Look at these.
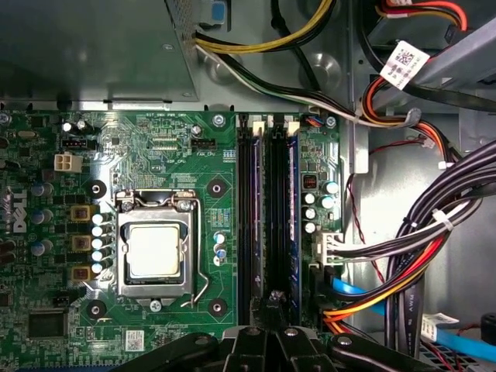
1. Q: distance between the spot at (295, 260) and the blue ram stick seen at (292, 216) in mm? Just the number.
25
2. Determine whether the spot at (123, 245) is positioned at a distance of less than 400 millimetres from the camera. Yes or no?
yes
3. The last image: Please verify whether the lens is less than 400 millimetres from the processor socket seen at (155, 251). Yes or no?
yes
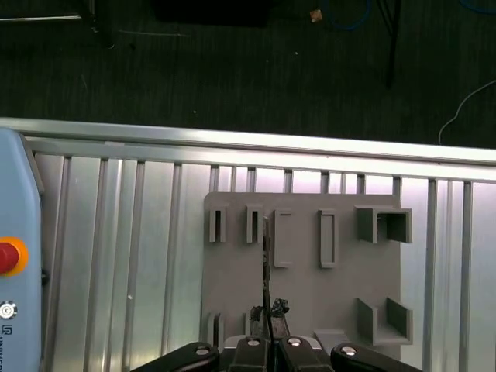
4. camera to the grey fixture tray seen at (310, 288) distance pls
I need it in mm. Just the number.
319
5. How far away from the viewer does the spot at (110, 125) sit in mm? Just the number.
327
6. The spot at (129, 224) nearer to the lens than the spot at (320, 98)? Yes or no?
yes
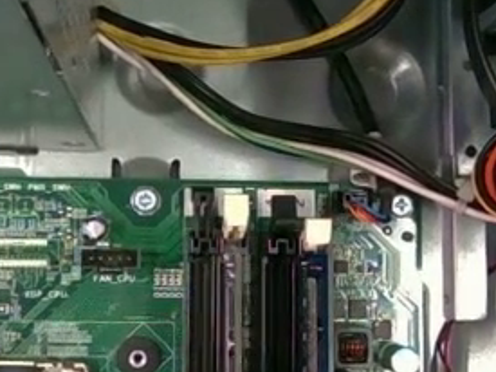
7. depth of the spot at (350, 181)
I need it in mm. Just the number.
205
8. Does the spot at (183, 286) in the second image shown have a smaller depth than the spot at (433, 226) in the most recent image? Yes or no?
no
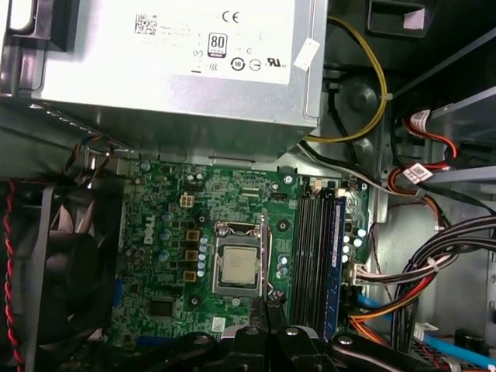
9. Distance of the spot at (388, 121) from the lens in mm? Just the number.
300
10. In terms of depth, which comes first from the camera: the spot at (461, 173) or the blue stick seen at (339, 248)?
spot at (461, 173)
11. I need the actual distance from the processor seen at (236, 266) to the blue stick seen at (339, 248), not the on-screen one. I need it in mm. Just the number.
91
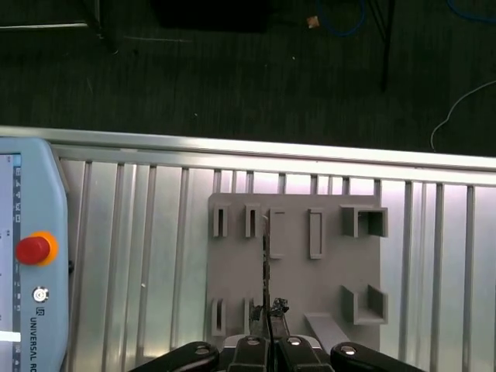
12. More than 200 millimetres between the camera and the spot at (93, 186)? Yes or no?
yes
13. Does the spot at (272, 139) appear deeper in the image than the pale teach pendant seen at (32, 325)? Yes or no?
yes
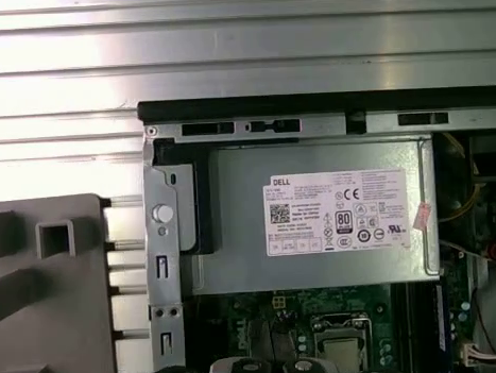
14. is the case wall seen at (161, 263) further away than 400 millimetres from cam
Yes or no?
no
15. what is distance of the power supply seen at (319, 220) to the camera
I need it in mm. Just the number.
226
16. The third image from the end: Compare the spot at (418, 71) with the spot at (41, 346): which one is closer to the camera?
spot at (41, 346)
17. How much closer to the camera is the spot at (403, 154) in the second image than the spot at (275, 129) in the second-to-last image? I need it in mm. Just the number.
847
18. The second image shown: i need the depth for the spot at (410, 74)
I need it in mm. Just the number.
1163
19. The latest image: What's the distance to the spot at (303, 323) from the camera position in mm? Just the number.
367
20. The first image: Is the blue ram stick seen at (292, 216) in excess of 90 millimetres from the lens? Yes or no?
yes
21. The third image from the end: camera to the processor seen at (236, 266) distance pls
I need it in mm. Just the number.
277
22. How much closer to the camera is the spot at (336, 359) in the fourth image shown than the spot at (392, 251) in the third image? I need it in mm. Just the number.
101
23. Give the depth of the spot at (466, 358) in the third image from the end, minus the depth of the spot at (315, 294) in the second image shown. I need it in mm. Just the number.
-75
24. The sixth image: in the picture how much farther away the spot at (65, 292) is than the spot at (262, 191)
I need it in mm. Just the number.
145
